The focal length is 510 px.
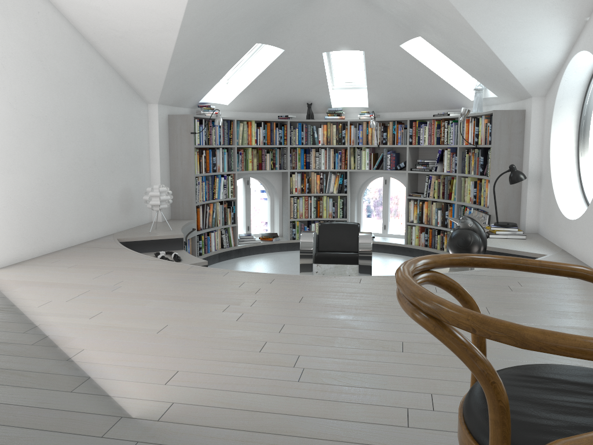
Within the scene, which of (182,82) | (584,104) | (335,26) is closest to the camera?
(584,104)

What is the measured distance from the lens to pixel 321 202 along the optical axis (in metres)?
8.13

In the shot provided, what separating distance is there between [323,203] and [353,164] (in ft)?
2.52

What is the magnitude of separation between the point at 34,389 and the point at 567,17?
457 centimetres

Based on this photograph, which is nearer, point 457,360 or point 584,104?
point 457,360

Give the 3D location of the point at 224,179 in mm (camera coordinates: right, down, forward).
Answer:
(-1023, -397, 7344)

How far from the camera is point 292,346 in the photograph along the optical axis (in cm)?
247

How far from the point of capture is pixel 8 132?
412 centimetres

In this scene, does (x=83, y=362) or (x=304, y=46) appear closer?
(x=83, y=362)

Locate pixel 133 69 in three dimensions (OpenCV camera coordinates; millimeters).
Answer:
(-1782, -1499, 5610)

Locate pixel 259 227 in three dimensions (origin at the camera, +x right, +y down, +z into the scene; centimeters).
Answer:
(-199, 110, 2778)

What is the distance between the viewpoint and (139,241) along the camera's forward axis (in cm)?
545

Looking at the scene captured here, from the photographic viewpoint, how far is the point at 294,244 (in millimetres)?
8120

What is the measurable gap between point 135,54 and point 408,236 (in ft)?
15.1

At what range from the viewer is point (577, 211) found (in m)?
4.83

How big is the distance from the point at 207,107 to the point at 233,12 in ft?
6.78

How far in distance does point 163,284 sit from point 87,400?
1.65m

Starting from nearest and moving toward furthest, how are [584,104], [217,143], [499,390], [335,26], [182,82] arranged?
[499,390] → [584,104] → [182,82] → [335,26] → [217,143]

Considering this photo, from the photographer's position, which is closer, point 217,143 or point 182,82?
point 182,82

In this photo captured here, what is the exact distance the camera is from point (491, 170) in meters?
5.93

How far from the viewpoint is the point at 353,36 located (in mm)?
6712

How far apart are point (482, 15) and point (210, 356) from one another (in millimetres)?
3591

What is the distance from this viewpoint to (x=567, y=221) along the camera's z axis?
4.66m
